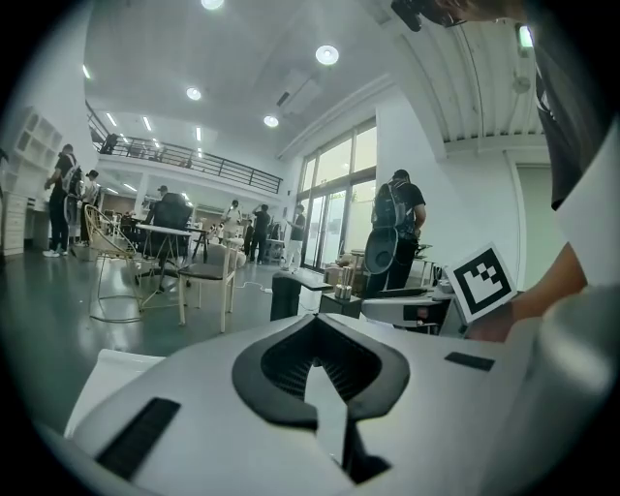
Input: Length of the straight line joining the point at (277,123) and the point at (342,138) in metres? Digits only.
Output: 2.26
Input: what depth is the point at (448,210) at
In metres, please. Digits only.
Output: 1.63
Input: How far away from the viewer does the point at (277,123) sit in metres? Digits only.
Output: 4.04
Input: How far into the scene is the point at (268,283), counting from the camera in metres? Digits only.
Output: 2.34
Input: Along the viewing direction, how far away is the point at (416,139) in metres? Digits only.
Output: 1.96
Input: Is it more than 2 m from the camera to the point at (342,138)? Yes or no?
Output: yes
